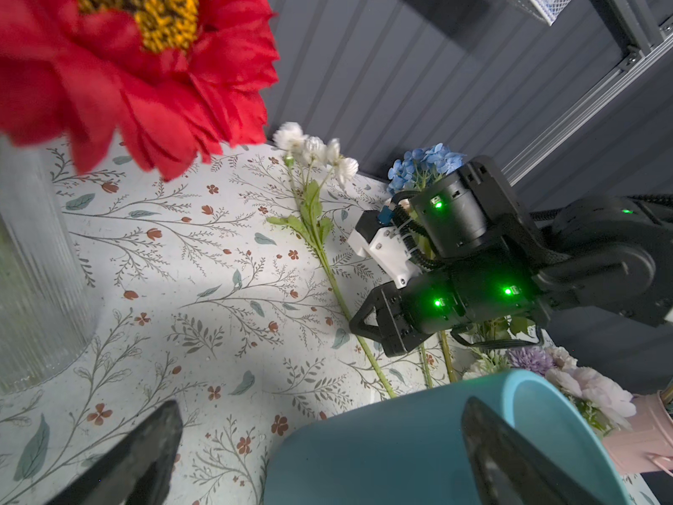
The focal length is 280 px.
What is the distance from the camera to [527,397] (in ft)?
0.46

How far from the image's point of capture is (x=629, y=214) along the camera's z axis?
0.19 meters

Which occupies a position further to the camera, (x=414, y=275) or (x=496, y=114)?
(x=496, y=114)

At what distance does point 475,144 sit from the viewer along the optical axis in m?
0.72

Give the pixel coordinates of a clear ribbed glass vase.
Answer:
(3, 285)

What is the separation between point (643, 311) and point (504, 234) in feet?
0.29

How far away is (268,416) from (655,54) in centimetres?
94.1

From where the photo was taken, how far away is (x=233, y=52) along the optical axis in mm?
77

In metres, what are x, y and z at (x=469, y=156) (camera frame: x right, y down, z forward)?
(0.340, -0.231, 0.749)

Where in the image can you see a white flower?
[312,146]

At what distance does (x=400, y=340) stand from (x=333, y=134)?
451 millimetres

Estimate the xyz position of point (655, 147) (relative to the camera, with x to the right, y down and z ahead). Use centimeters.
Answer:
(63.8, -19.7, 60.5)

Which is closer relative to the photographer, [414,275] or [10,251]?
[10,251]

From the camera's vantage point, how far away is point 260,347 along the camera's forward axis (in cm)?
29.9

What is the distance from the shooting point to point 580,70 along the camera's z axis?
0.63m

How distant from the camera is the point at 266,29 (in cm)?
8.7

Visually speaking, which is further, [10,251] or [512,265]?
[512,265]

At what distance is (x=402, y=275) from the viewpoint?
31.2 cm

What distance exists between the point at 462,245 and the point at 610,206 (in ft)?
0.32
